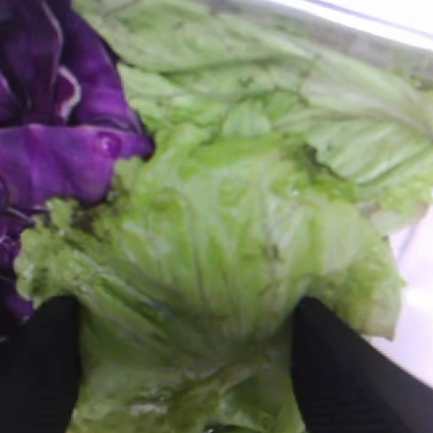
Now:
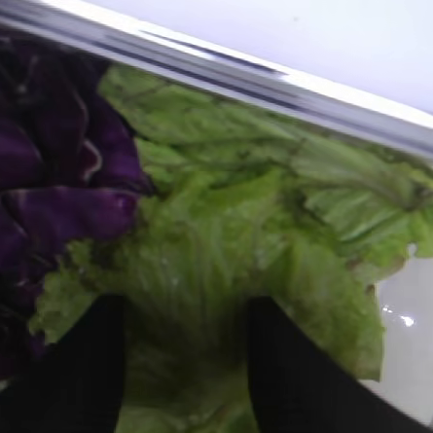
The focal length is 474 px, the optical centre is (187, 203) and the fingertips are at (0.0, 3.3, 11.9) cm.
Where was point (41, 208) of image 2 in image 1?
[15, 152]
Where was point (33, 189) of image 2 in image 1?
[4, 129]
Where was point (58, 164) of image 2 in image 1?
[31, 98]
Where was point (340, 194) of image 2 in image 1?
[358, 128]
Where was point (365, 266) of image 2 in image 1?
[383, 214]
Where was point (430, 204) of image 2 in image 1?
out of view
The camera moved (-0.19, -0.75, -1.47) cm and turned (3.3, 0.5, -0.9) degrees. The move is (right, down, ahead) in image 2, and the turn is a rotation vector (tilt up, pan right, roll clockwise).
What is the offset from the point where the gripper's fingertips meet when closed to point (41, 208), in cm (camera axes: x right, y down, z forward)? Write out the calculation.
Same point in image 1: (15, 152)
Lens distortion: small
With the camera's turn undone = (15, 152) rotated by (-3.3, -0.5, 0.9) degrees = (12, 177)
Disparity in y = 177 - 208 = -31 px
Pixels from centre = 177 - 203 = -26 px
Depth = (focal length * move down - pixels from centre * move ahead) / disparity = (474 * (-0.75) - (-26) * (-1.47)) / (-31) = (-355.5 - 38.22) / (-31) = -393.72 / (-31) = 12.7 cm
Right of the camera = (x - centre x) * depth / focal length = (41 - 187) * 12.7 / 474 = -3.9 cm
Down from the camera = (y - centre y) * depth / focal length = (208 - 203) * 12.7 / 474 = 0.1 cm
Offset = (right, down, depth) - fingertips = (-3.9, 0.1, 12.7) - (0.0, 3.3, 11.9) = (-3.9, -3.2, 0.8) cm
Between the fingers? no
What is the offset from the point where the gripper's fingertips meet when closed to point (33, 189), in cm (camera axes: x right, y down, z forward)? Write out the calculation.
Same point in image 1: (4, 129)
Lens distortion: small
With the camera's turn undone = (4, 129) rotated by (-3.3, -0.5, 0.9) degrees = (2, 154)
Disparity in y = 154 - 189 = -35 px
Pixels from centre = 154 - 203 = -49 px
Depth = (focal length * move down - pixels from centre * move ahead) / disparity = (474 * (-0.75) - (-49) * (-1.47)) / (-35) = (-355.5 - 72.03) / (-35) = -427.53 / (-35) = 12.2 cm
Right of the camera = (x - centre x) * depth / focal length = (33 - 187) * 12.2 / 474 = -4.0 cm
Down from the camera = (y - centre y) * depth / focal length = (189 - 203) * 12.2 / 474 = -0.4 cm
Offset = (right, down, depth) - fingertips = (-4.0, -0.4, 12.2) - (0.0, 3.3, 11.9) = (-4.0, -3.7, 0.3) cm
Between the fingers? no
